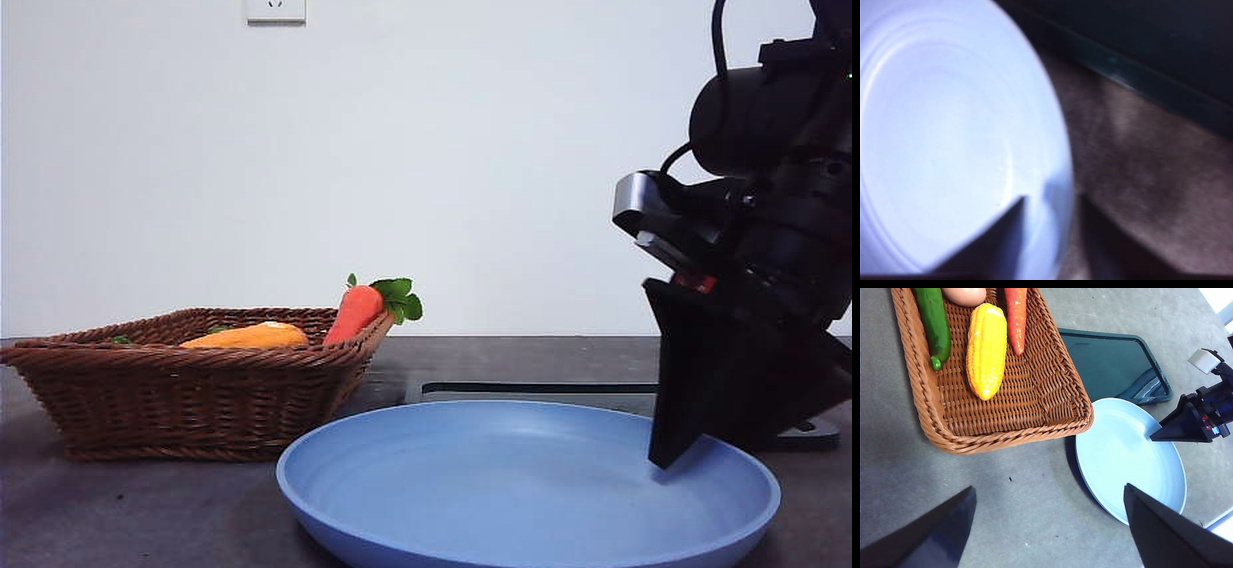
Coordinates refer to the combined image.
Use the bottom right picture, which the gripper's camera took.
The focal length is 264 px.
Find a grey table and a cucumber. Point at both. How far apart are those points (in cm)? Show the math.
Grey table: at (930, 481), depth ≈ 27.1 cm
Cucumber: at (934, 324), depth ≈ 31.4 cm
Difference across the image ≈ 17.7 cm
Depth difference = 31.4 - 27.1 = 4.3 cm
Straight-line distance = √(difference across the image² + depth difference²) = √(17.7² + 4.3²) = 18.2 cm
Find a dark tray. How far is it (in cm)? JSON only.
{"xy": [1110, 364], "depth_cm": 50.4}
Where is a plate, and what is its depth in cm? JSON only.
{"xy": [1122, 457], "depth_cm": 41.0}
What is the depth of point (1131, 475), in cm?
40.2
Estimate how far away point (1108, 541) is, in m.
0.335
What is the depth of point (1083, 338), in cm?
50.1
